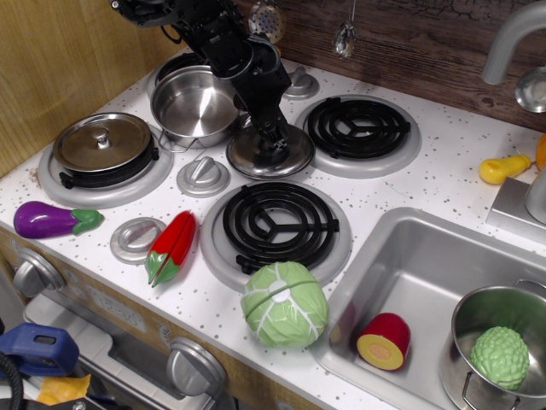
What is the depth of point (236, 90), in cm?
45.0
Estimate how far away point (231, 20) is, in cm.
42.2
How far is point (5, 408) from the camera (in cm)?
20.6
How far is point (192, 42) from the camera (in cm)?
41.4
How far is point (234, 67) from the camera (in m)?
0.433
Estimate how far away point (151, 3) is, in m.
0.330
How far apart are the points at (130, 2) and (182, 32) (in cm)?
7.5
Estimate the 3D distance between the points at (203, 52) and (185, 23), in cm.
4.5
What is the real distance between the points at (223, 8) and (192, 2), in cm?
4.4
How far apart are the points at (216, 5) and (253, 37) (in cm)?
7.8
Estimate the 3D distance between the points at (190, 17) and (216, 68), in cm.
6.5
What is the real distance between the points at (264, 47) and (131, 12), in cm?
13.3
